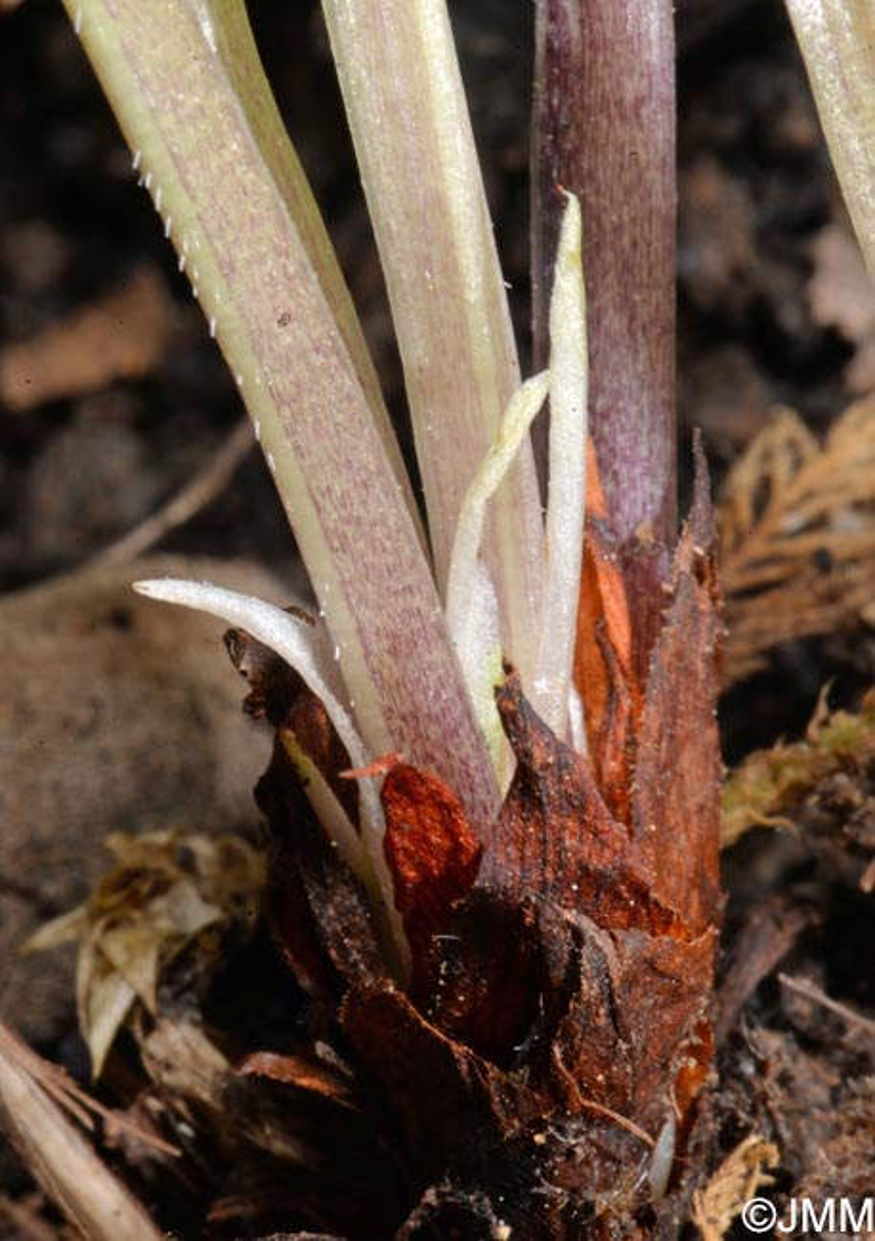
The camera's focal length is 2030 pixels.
End to end, the pale green stem at 564,478 spans about 14 mm.
The actual length of the dried leaf at 684,734 is close to 13 mm.
